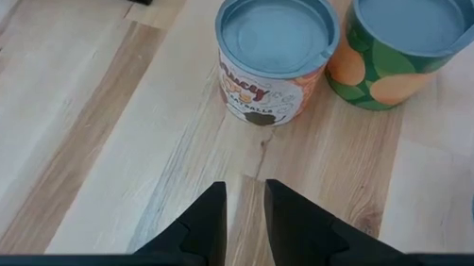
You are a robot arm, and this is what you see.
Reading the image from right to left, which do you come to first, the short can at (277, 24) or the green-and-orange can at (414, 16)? the green-and-orange can
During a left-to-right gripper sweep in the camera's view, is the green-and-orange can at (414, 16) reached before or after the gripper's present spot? after
